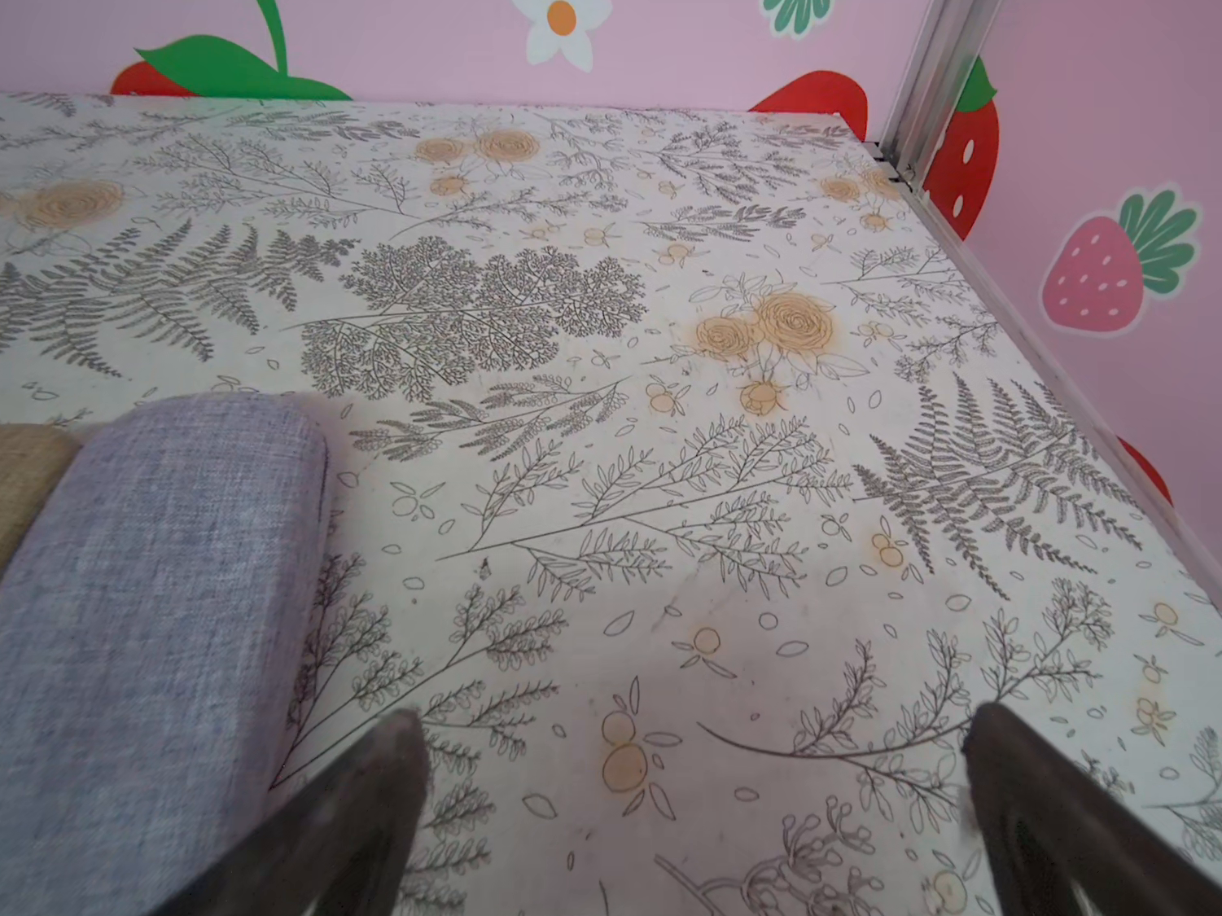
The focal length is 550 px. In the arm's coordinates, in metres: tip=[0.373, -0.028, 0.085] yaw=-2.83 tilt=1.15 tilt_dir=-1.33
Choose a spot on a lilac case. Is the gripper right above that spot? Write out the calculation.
Lilac case: pixel (133, 627)
Going straight down, the gripper lands at: (649, 807)
Gap right in the picture ≈ -0.145 m
Gap up in the picture ≈ 0.033 m
Picture right, in the arm's axes = (cos(yaw), sin(yaw)) = (cos(-2.83), sin(-2.83)) = (-0.952, -0.307)
Picture up, in the arm's axes = (-sin(yaw), cos(yaw)) = (0.307, -0.952)
Move = gap right × picture right + gap up × picture up = -0.145 × (-0.952, -0.307) + 0.033 × (0.307, -0.952) = (0.148, 0.013) m
Goal = tip + move = (0.373, -0.028) + (0.148, 0.013) = (0.521, -0.015) m
Distance to move = √(0.148² + 0.013²) = 0.149 m
Lined up (within 0.02 m)? 0.149 ≥ 0.02, so no
